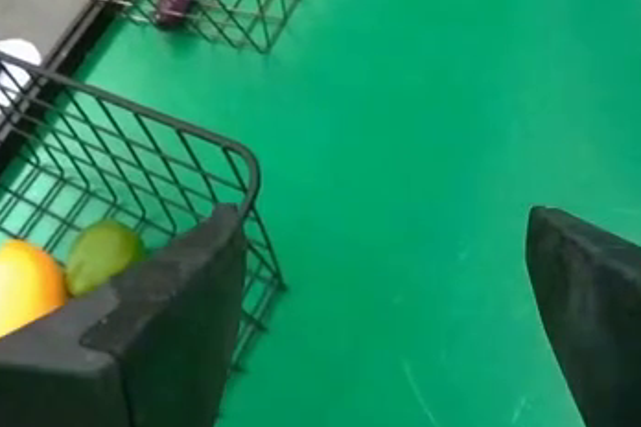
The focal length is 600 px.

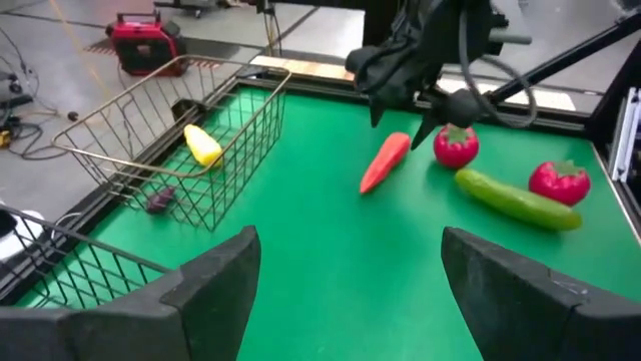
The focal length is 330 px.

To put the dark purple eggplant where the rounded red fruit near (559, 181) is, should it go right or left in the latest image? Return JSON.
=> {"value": "right"}
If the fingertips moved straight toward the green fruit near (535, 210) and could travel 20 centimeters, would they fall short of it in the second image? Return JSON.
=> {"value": true}
